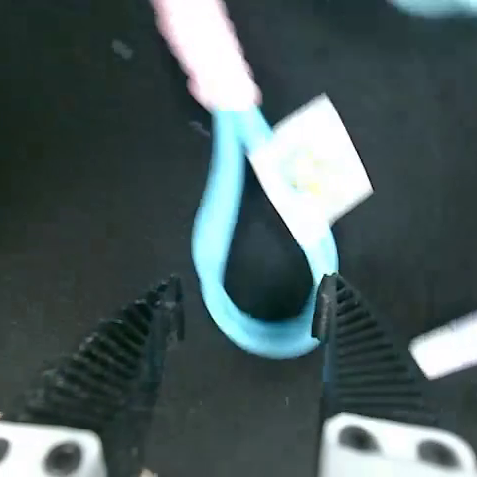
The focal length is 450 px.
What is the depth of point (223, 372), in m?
0.180
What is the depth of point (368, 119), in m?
0.138
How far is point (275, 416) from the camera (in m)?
0.190
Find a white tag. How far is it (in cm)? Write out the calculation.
Location: (309, 169)
Edges: (281, 121), (342, 215)
Apparent span = sqrt((342 - 281)**2 + (215 - 121)**2) = 112 px
Physical span ~ 3.8 cm
Depth = focal length * physical span / apparent span = 450 * 3.8 / 112 = 15.3 cm
